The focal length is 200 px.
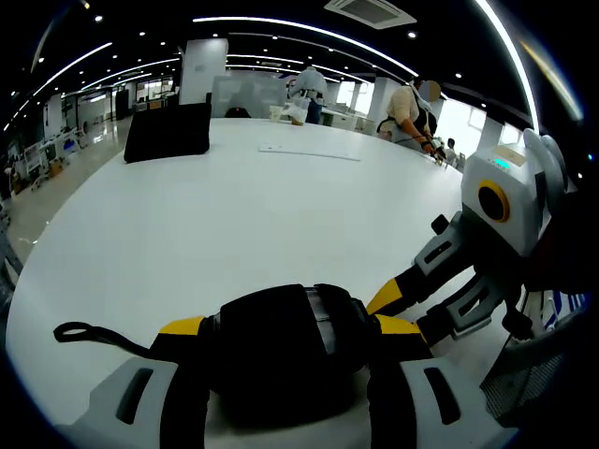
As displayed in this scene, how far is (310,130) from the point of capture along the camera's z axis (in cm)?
81.8

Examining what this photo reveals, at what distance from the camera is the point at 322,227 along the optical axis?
0.842ft

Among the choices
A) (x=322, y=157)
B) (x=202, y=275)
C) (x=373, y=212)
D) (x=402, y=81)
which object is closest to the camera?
(x=202, y=275)

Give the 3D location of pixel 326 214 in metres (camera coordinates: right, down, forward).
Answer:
(0.045, -0.018, 0.283)

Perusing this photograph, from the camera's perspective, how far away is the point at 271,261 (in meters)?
0.197

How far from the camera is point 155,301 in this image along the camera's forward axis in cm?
13.2

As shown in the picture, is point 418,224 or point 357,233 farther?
point 418,224

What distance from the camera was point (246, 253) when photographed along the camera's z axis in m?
0.199

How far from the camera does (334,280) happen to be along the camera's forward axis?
19.2cm

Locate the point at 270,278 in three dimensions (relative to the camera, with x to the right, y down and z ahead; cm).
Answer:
(-2.3, 4.8, 18.1)

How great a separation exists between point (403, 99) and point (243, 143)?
1.352 m

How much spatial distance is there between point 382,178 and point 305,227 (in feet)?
1.110

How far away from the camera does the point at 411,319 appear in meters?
0.161

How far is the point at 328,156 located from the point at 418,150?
1.239 metres

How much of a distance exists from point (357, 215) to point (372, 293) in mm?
142

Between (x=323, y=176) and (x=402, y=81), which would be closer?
(x=323, y=176)

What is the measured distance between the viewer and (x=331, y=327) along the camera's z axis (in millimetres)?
67
